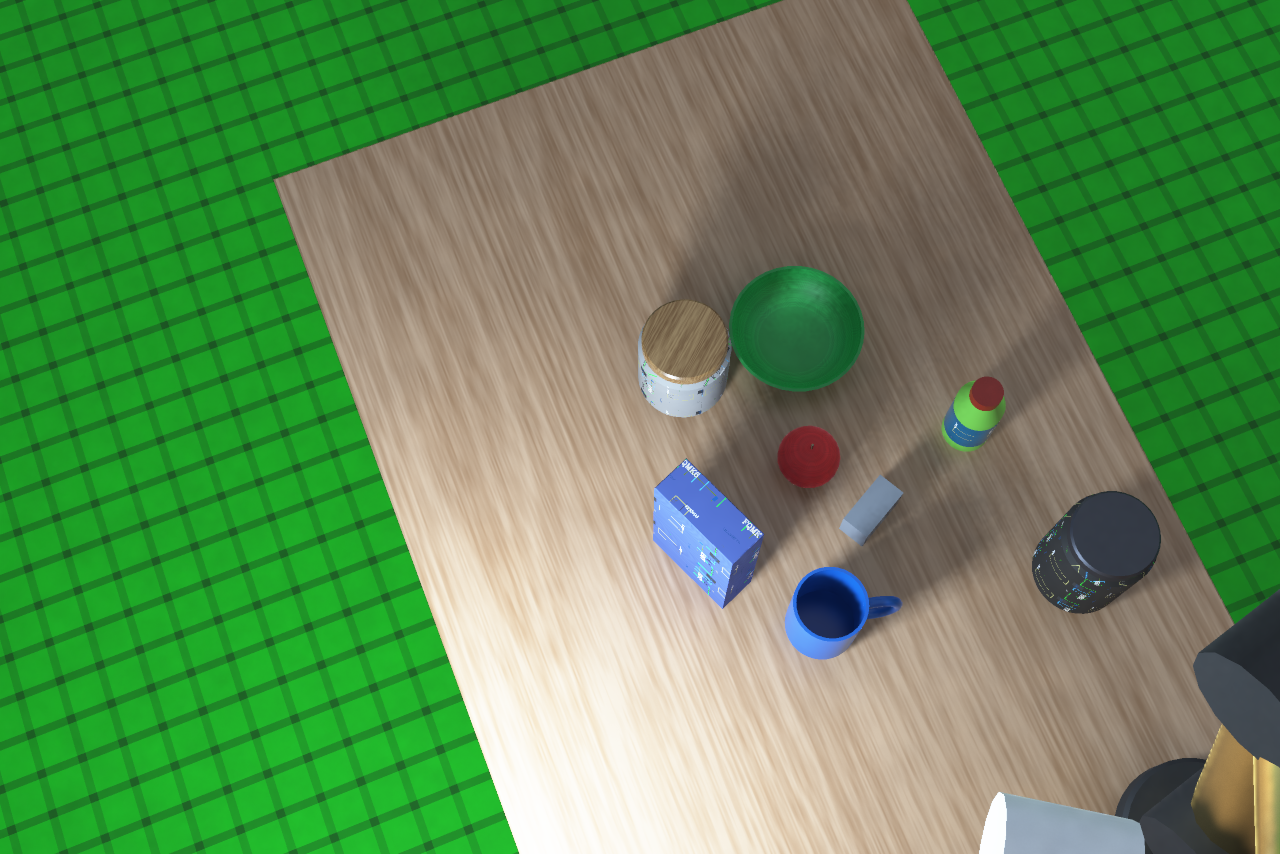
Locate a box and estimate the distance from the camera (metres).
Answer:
(705, 533), 1.380 metres

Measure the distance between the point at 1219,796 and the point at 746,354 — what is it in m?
0.619

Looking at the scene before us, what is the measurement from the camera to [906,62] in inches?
68.30

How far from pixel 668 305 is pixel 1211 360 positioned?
47.89 inches

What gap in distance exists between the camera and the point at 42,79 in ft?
8.445

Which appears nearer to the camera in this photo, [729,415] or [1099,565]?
[1099,565]

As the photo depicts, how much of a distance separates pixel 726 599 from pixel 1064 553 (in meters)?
0.312

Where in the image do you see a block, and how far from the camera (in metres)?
[871,510], 1.537 metres

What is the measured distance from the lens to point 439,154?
5.580 ft

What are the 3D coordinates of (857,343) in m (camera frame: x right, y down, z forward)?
(0.217, -0.083, 1.600)

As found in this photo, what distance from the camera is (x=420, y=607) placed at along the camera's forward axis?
7.545 feet

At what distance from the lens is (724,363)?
1531 millimetres

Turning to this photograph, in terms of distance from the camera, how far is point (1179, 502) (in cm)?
234.7

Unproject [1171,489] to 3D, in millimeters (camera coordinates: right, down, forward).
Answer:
(780, 92, 2353)

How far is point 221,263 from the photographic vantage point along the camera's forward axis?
247.1 centimetres

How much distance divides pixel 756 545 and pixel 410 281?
0.495 metres

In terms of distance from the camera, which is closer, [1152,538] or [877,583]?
[1152,538]

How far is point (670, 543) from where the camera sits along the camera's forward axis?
151.1 centimetres

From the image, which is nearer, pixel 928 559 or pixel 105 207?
pixel 928 559
